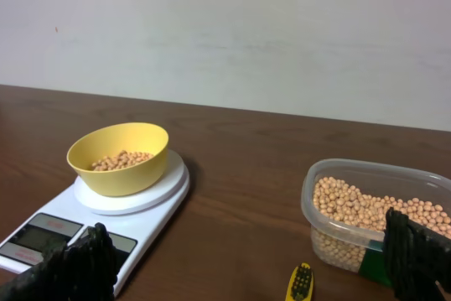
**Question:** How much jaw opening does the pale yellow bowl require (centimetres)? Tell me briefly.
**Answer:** About 10.8 cm across.

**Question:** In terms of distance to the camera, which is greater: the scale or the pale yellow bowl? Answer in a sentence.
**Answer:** The pale yellow bowl is the more distant one.

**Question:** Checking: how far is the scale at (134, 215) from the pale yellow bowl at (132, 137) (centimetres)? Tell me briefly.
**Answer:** ~12.0 cm

